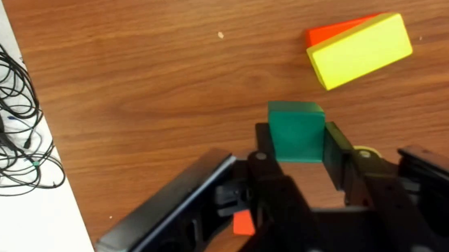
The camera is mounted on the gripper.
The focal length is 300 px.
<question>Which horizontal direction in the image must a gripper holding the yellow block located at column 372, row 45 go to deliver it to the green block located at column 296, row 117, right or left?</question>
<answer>Left.</answer>
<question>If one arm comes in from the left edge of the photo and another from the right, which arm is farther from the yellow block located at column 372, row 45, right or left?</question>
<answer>Left.</answer>
